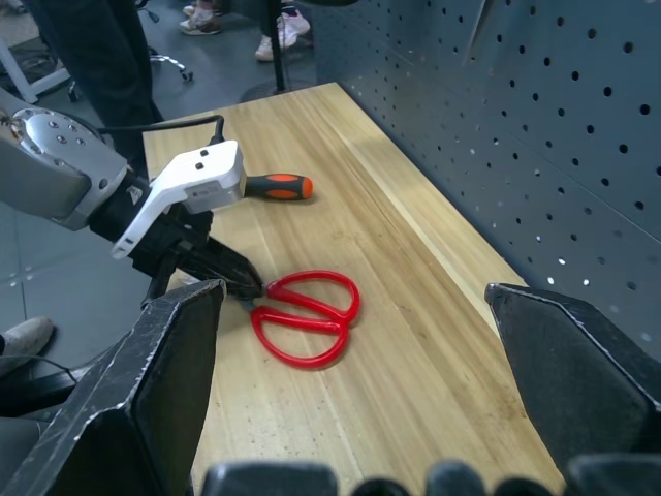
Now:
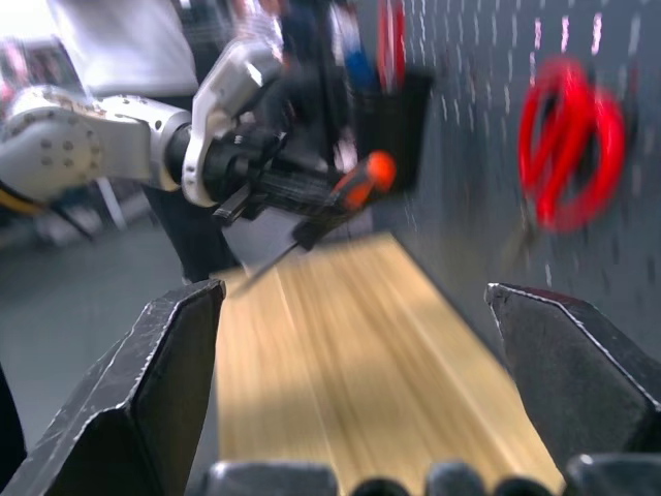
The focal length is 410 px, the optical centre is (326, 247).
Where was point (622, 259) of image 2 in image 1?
[566, 42]
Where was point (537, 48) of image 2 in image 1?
out of view
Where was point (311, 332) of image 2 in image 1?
[253, 168]
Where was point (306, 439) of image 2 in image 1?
[252, 257]
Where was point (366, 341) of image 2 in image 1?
[310, 174]
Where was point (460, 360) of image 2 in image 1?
[401, 187]
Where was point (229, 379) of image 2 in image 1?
hidden
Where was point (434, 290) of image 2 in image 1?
[378, 130]
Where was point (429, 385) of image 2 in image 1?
[371, 208]
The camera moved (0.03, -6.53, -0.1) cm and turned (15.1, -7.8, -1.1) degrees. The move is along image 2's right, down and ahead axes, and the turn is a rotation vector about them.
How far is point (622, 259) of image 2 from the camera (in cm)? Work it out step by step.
Same point in image 1: (566, 42)
Lens distortion: small
Corrected for the turn = (566, 42) rotated by (-15.1, 7.8, 1.1) degrees = (624, 157)
Parallax in y = 157 - 259 = -102 px
Pixels from centre = 157 - 247 = -90 px
Depth = (focal length * move down - pixels from centre * move ahead) / parallax = (410 * (-6.53) - (-90) * (-0.1)) / (-102) = (-2677.3 - 9) / (-102) = -2686.3 / (-102) = 26.3 cm
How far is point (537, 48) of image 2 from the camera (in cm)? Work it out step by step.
Same point in image 1: out of view, so can't triangulate
Depth by eye ~ 28.0 cm
